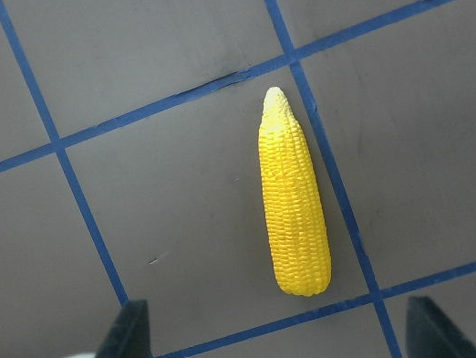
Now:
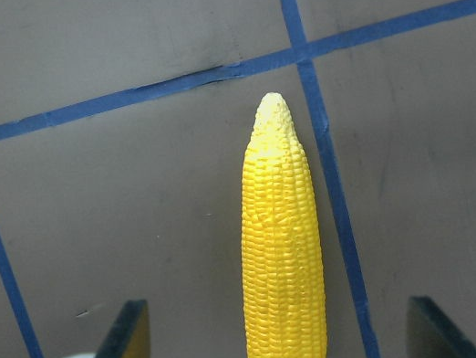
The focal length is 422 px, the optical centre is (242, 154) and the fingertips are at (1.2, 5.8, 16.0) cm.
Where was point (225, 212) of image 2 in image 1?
[249, 176]
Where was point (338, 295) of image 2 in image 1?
[337, 230]
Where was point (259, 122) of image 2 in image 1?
[266, 108]
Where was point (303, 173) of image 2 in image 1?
[300, 140]
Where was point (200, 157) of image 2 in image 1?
[226, 138]
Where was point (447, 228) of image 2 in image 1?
[412, 174]
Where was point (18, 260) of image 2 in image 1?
[104, 226]
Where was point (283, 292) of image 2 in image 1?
[294, 223]
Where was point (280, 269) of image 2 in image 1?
[290, 207]
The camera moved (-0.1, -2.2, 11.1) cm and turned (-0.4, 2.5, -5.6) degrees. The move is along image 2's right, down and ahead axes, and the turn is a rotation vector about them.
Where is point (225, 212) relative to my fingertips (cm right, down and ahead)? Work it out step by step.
Match in image 1: (249, 176)
Lens distortion: small
Without the rotation = (249, 176) rotated by (0.4, -2.5, 5.6) degrees = (229, 173)
Shift in y = 173 - 212 = -39 px
Pixels from centre = 173 - 154 = 19 px
Depth = (focal length * move down - pixels from centre * move ahead) / shift = (422 * (-2.2) - 19 * 11.1) / (-39) = (-928.4 - 210.9) / (-39) = -1139.3 / (-39) = 29.2 cm
Right of the camera = (x - centre x) * depth / focal length = (225 - 242) * 29.2 / 422 = -1.2 cm
Down from the camera = (y - centre y) * depth / focal length = (212 - 154) * 29.2 / 422 = 4.0 cm
Offset = (right, down, depth) - fingertips = (-1.2, 4.0, 29.2) - (1.2, 5.8, 16.0) = (-2.4, -1.8, 13.2) cm
Between the fingers? no
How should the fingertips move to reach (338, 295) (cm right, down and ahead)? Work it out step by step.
Match in image 1: (337, 230)
Lens distortion: small
Without the rotation = (337, 230) rotated by (0.4, -2.5, 5.6) degrees = (310, 234)
Shift in y = 234 - 295 = -61 px
Pixels from centre = 234 - 154 = 80 px
Depth = (focal length * move down - pixels from centre * move ahead) / shift = (422 * (-2.2) - 80 * 11.1) / (-61) = (-928.4 - 888) / (-61) = -1816.4 / (-61) = 29.8 cm
Right of the camera = (x - centre x) * depth / focal length = (338 - 242) * 29.8 / 422 = 6.8 cm
Down from the camera = (y - centre y) * depth / focal length = (295 - 154) * 29.8 / 422 = 10.0 cm
Offset = (right, down, depth) - fingertips = (6.8, 10.0, 29.8) - (1.2, 5.8, 16.0) = (5.6, 4.2, 13.8) cm
Between the fingers? no
